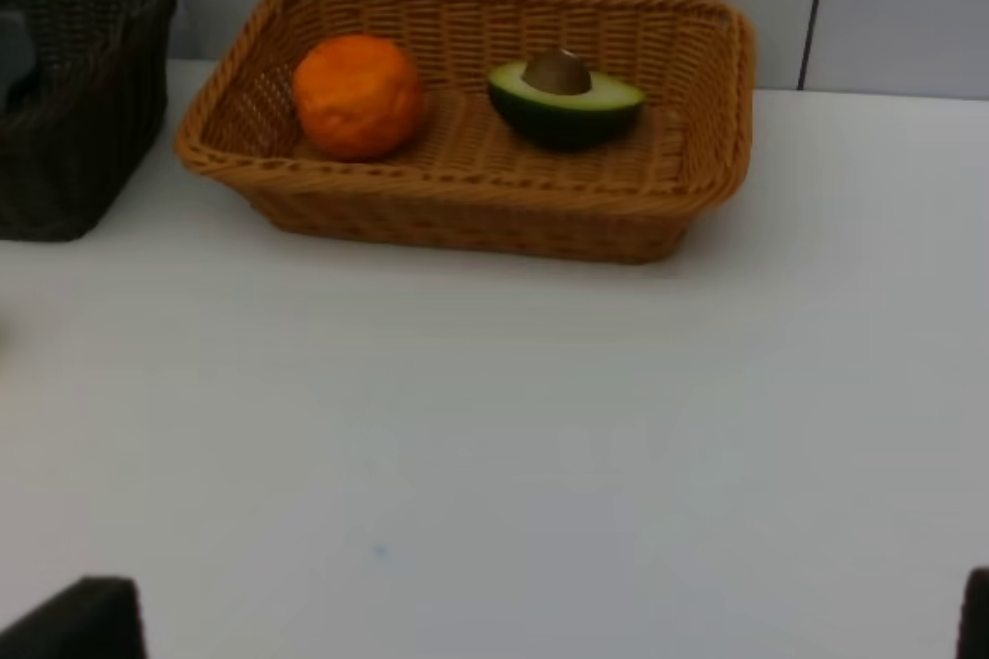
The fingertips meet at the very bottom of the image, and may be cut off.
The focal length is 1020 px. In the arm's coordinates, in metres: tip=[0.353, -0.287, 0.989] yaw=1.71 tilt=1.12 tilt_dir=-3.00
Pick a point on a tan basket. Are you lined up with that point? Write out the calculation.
Tan basket: at (460, 223)
Going straight down, the gripper lands: below the picture
Error right in the picture: about -0.039 m
Error up in the picture: about 0.355 m
Picture right, in the arm's axes = (cos(yaw), sin(yaw)) = (cos(1.71), sin(1.71)) = (-0.139, 0.990)
Picture up, in the arm's axes = (-sin(yaw), cos(yaw)) = (-0.990, -0.139)
Move = error right * picture right + error up * picture up = -0.039 * (-0.139, 0.990) + 0.355 * (-0.990, -0.139) = (-0.346, -0.088) m
Goal = tip + move = (0.353, -0.287) + (-0.346, -0.088) = (0.007, -0.375) m
Length of the move = sqrt((-0.346)^2 + (-0.088)^2) = 0.357 m
Lined up (within 0.02 m)? 0.357 >= 0.02, so no
